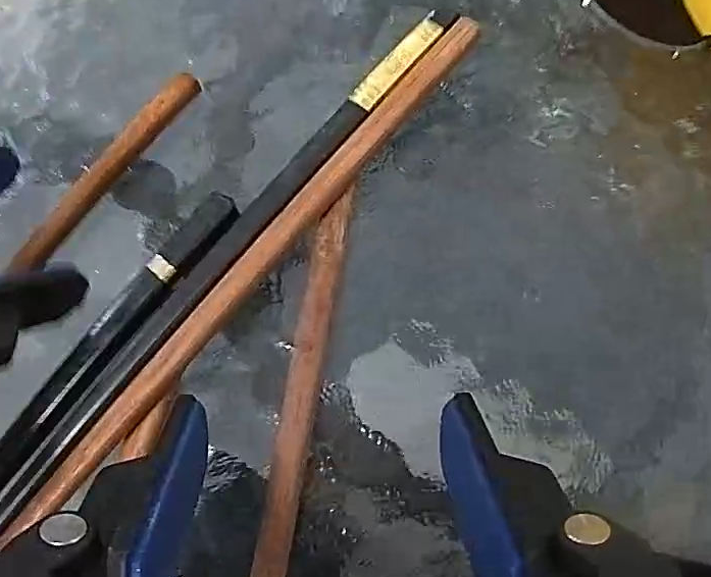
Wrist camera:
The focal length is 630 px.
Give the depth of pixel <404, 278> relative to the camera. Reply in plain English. Along the camera's viewing axis, pixel <404, 278> is 14.4 cm out.
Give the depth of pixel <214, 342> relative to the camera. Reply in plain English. The camera is separated from pixel <214, 342> by 14.0 cm.
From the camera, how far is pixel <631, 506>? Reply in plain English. The estimated depth of pixel <631, 506> from the camera is 12.5 cm.
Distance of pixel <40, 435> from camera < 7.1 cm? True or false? false
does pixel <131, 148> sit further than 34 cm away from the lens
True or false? false
